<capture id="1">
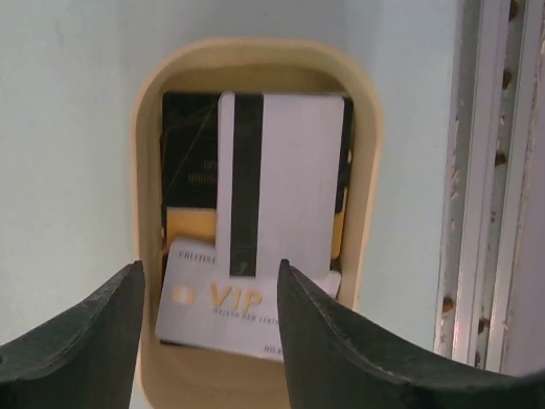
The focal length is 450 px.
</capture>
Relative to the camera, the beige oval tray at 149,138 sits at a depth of 194 millimeters.
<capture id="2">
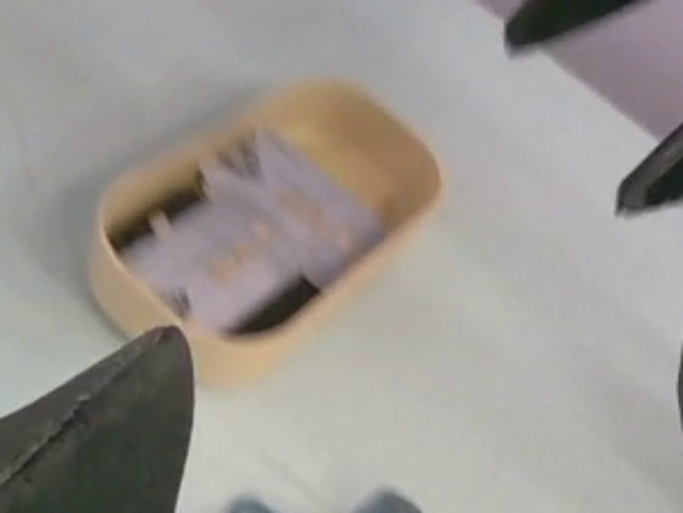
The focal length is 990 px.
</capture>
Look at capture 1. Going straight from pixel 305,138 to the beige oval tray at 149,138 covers 70 millimeters.
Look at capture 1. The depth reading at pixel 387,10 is 218 millimeters.
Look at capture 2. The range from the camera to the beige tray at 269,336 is 425 millimeters.
